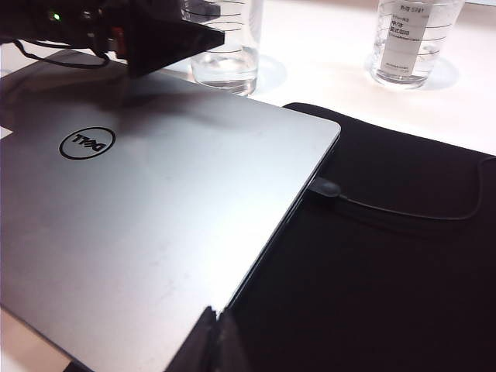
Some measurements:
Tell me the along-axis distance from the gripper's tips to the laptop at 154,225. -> 10.1 centimetres
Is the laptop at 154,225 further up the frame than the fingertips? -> Yes
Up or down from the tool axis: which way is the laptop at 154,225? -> Down
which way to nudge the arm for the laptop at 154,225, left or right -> Left
